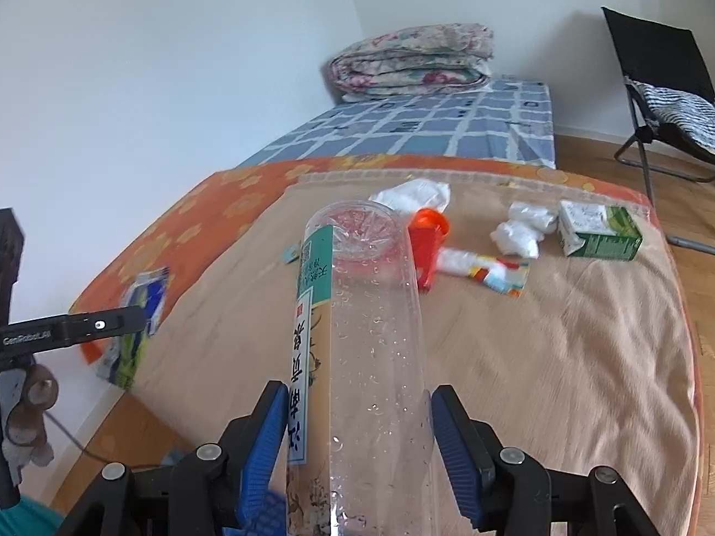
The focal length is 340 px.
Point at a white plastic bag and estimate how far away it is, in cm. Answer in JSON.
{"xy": [421, 192], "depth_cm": 44.9}
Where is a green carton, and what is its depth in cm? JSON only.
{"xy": [592, 230], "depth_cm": 31.5}
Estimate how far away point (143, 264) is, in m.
0.662
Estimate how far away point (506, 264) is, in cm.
35.6
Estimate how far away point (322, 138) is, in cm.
102.5
